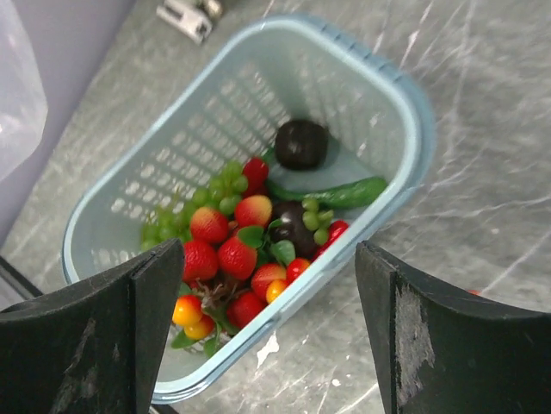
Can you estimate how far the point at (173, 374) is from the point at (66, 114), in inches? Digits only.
22.3
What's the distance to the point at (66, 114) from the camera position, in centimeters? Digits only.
61.5
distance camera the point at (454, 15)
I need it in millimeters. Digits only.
404
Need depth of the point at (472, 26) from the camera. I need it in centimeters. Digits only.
39.3
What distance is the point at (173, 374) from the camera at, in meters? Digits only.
0.242
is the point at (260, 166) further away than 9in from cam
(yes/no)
yes
